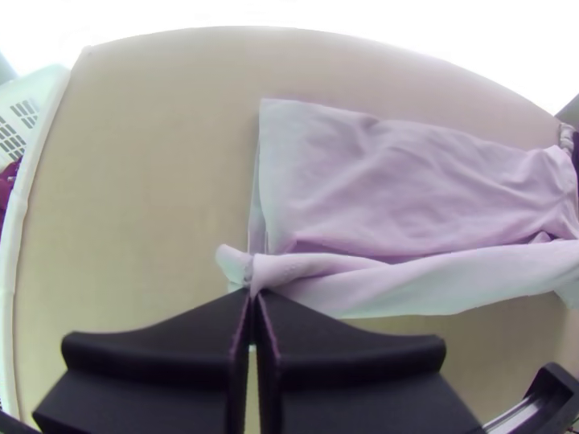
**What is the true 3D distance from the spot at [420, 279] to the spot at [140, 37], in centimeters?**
43.6

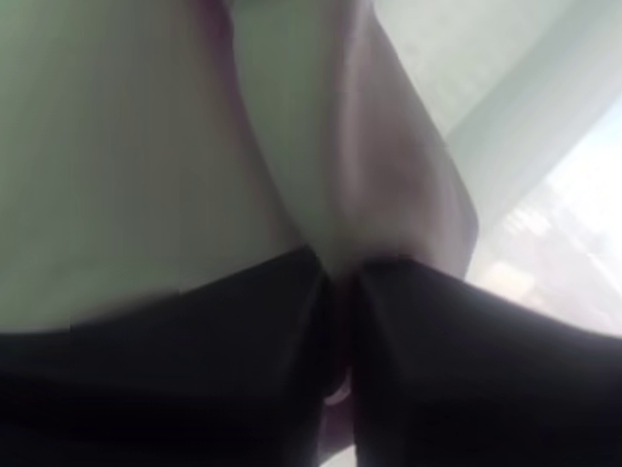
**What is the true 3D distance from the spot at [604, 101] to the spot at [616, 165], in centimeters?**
9.1

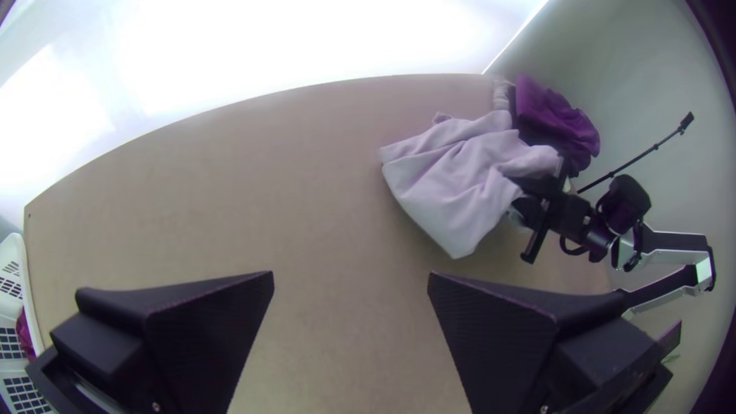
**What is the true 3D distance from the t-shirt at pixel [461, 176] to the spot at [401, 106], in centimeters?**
18.8

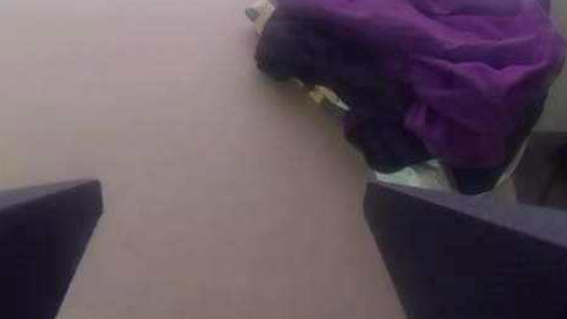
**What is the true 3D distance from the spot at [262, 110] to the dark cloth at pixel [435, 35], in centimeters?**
17.7

